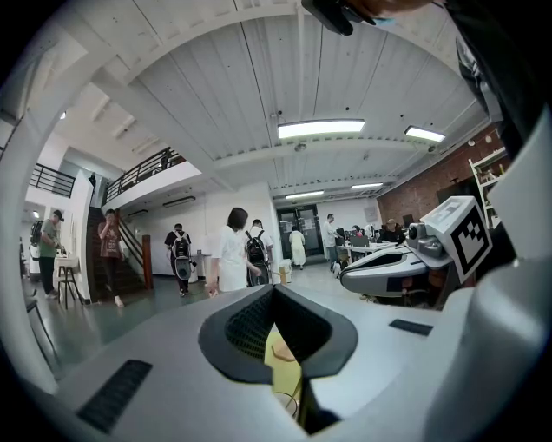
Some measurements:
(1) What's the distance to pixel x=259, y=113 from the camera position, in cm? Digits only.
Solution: 154.0
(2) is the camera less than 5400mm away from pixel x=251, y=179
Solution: Yes.
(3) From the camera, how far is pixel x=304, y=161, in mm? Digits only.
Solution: 2955
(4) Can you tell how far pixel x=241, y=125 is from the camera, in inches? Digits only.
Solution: 67.3
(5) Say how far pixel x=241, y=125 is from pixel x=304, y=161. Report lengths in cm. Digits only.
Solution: 173.3
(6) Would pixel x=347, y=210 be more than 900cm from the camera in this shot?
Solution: No.
